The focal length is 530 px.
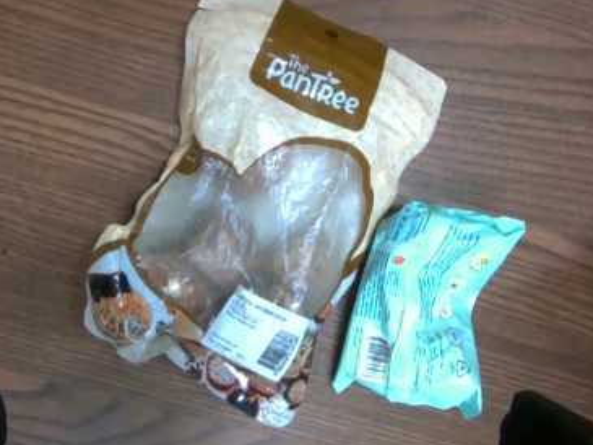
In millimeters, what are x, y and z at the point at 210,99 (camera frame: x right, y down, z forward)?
(-46, -65, 276)

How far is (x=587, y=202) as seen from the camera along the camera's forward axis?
1.143 ft

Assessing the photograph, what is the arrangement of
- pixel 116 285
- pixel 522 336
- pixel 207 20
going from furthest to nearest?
pixel 522 336
pixel 207 20
pixel 116 285

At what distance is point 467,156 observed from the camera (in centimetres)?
33.5

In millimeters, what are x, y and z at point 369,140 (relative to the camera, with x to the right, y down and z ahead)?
(40, -45, 297)

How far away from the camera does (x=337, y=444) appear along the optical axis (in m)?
0.32

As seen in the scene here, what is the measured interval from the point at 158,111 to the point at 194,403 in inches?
6.76

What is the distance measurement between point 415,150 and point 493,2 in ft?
0.37

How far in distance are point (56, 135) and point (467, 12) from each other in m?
0.26

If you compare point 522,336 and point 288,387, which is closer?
point 288,387

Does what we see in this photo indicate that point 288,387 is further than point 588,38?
No

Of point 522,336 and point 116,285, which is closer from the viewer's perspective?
point 116,285

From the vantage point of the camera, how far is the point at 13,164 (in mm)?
287

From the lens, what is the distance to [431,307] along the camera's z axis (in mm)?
300

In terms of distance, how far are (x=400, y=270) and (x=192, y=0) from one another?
0.646ft

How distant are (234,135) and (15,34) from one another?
145 millimetres

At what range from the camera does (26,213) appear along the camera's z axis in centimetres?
28.8

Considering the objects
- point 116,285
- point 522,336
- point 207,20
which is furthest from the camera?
point 522,336

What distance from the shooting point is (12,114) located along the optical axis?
28.8cm

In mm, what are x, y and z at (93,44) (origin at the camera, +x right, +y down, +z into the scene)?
(-118, -104, 297)

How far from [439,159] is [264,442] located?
0.20 meters

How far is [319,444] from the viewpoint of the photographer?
1.032ft

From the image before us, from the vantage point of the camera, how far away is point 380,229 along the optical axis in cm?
30.4
